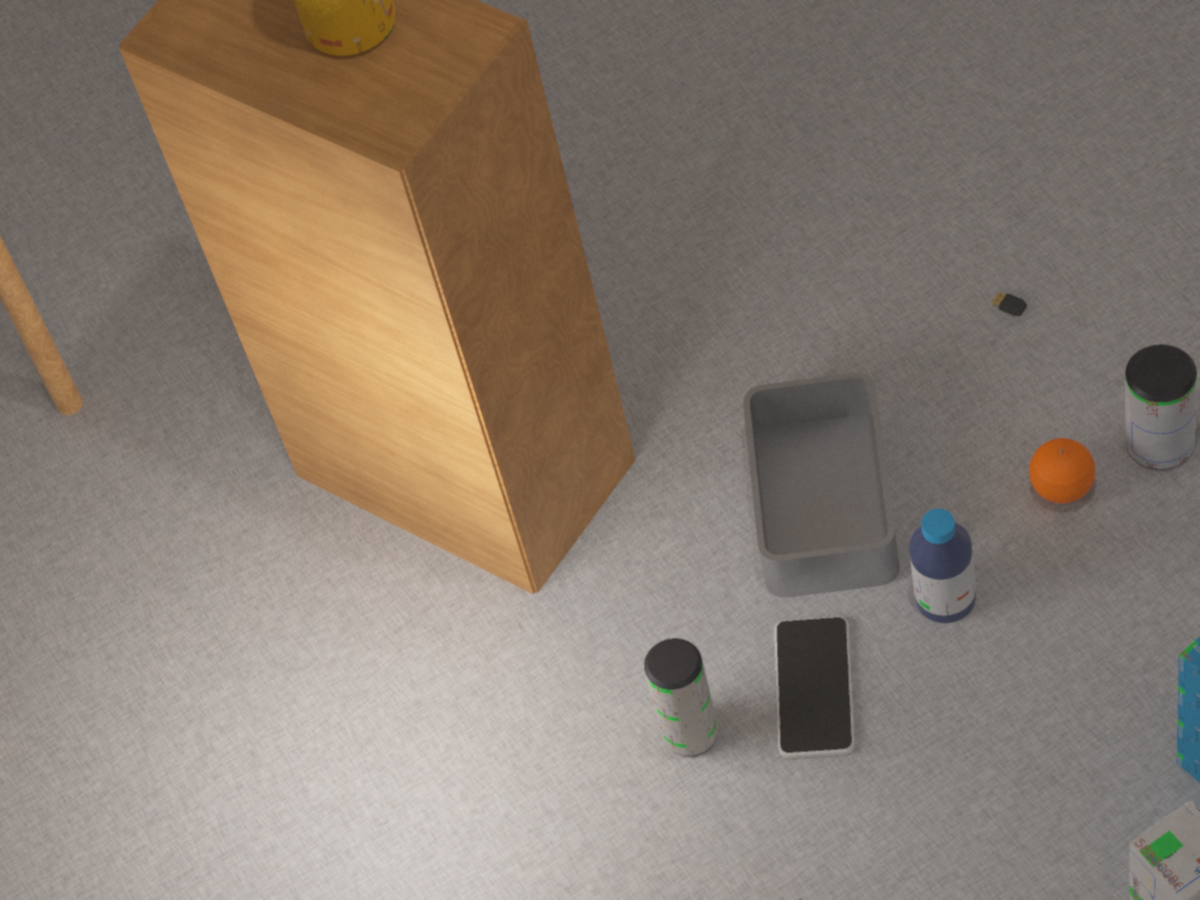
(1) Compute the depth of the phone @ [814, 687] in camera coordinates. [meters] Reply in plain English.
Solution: 2.85 m or so.
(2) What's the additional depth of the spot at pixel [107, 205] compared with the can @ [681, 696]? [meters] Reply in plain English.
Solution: Depth difference is 0.58 m.
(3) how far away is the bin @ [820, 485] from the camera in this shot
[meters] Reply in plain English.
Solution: 2.98 m from the camera.
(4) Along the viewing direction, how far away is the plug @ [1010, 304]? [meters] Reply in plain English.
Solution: The plug @ [1010, 304] sits about 3.06 m away.
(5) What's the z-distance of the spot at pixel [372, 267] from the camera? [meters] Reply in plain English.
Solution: It's about 2.60 m away.
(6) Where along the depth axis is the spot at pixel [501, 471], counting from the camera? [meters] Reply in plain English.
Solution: The spot at pixel [501, 471] sits about 2.79 m away.
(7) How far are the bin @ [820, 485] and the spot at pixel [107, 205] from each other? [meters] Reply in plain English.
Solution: Roughly 0.87 m in a straight line.
